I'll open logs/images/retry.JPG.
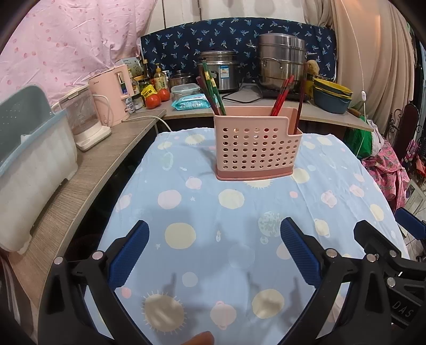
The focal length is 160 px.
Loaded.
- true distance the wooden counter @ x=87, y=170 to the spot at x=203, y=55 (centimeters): 80.4
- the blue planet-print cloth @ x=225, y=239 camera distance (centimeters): 25.0
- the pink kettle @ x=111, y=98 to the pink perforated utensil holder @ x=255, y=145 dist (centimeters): 59.0
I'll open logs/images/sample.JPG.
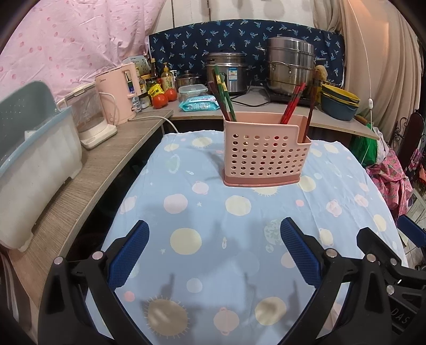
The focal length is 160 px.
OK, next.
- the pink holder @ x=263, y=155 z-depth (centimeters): 30.3
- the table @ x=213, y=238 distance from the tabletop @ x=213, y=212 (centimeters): 5.4
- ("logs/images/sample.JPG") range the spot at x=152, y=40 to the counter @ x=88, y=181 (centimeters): 116.8
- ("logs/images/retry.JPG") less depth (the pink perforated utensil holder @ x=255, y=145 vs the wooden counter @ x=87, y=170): pink perforated utensil holder
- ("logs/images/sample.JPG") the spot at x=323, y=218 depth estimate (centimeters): 26.5
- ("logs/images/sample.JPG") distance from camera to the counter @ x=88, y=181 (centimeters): 32.0
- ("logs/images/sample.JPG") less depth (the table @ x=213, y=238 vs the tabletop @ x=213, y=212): table
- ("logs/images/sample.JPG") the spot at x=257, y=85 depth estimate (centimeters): 105.9
